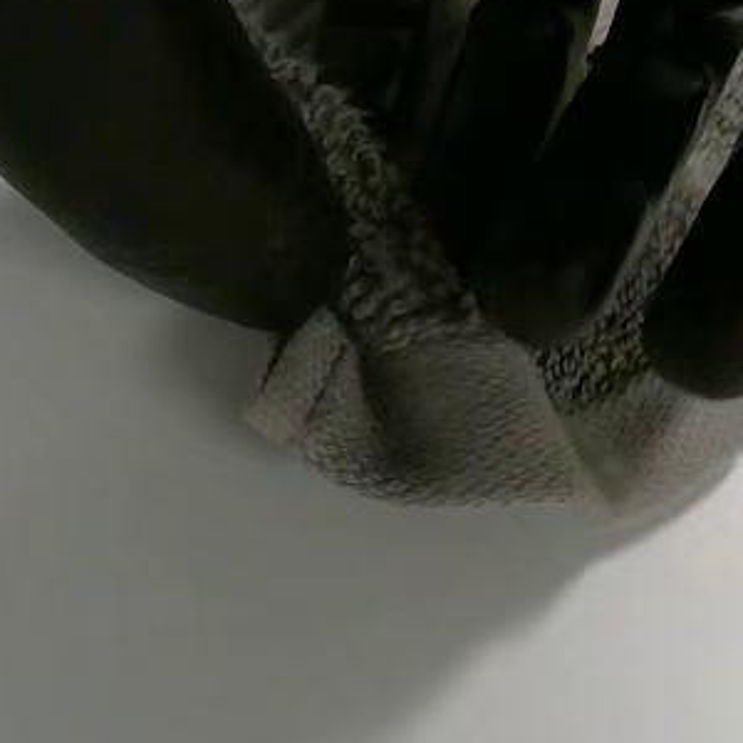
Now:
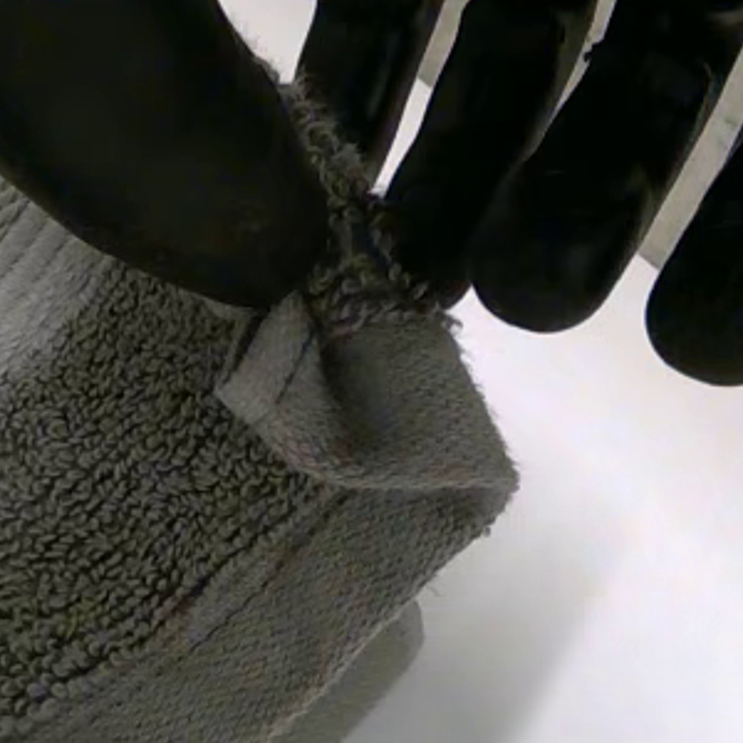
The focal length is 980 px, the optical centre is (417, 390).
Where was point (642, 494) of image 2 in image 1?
out of view
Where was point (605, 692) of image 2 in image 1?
out of view
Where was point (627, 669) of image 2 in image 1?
out of view
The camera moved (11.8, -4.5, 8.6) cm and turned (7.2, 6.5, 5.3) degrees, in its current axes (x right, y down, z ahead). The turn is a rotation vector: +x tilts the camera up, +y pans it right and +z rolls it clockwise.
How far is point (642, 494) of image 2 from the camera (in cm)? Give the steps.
Match in image 1: out of view, so can't triangulate
Estimated depth ≈ 32.6 cm
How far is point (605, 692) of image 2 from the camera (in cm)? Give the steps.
Match in image 1: out of view, so can't triangulate
Estimated depth ≈ 23.4 cm
